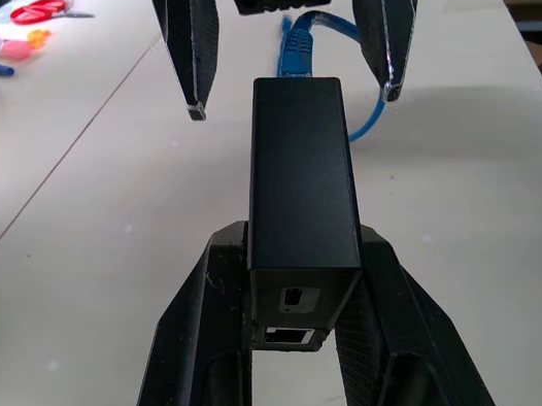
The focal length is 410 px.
(1) What's the distance to the small black box seen at 300,172 from the camera position? Measure in centimeters.
Solution: 7.5
(2) closest to cam between the point at 56,205 and the point at 387,290?
Solution: point at 387,290
(3) Camera distance of the point at 179,12? Measure in centimeters.
Solution: 11.6
(4) The point at 442,346: less than 9.5cm from camera?
Solution: Yes
(5) How far back from the lens is the point at 32,176? Measure in centimeters.
Solution: 32.3
(6) Roughly how far is the point at 442,346 from the small black box seen at 300,172 in the actual scene? Measure in centimeters.
Solution: 3.7
